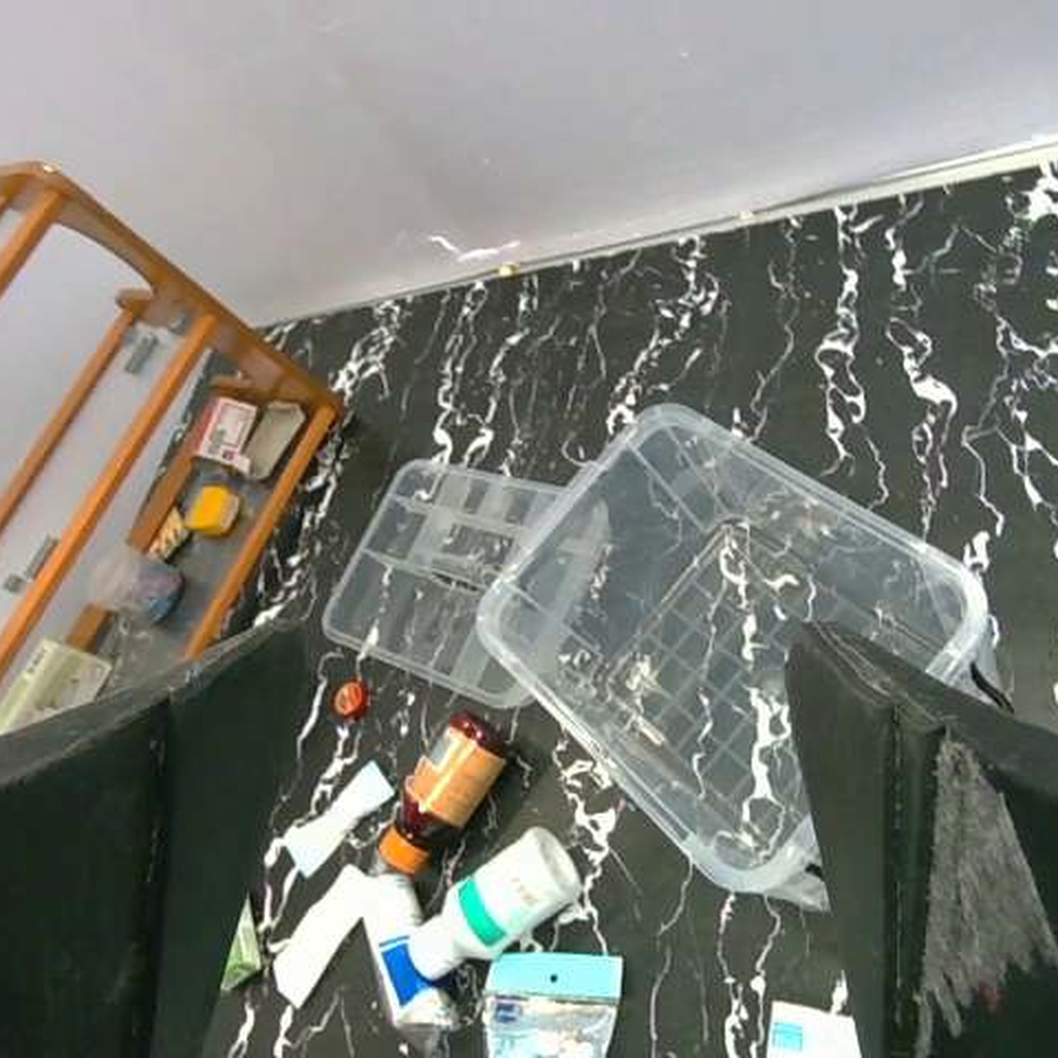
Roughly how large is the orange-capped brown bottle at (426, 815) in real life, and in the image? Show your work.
Physical size ≈ 10.3 cm
Edges: (391, 866), (488, 726)
Apparent size = √((488 − 391)² + (866 − 726)²) = 170 px
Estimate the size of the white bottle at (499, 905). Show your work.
Physical size ≈ 10.6 cm
Edges: (416, 969), (566, 854)
Apparent size = √((566 − 416)² + (969 − 854)²) = 189 px
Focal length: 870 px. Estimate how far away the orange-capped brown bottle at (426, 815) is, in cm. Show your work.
Depth = focal length × physical size ÷ apparent size = 870 × 10.3 ÷ 170 = 52.7 cm
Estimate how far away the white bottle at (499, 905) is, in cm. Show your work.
Depth = focal length × physical size ÷ apparent size = 870 × 10.6 ÷ 189 = 48.8 cm
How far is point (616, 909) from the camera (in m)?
0.483
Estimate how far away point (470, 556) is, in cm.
65.4
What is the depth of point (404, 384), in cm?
78.8
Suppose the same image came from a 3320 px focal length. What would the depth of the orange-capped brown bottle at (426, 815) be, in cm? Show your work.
Depth = focal length × physical size ÷ apparent size = 3320 × 10.3 ÷ 170 = 201.2 cm
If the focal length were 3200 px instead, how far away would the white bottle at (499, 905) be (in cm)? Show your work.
Depth = focal length × physical size ÷ apparent size = 3200 × 10.6 ÷ 189 = 179.5 cm
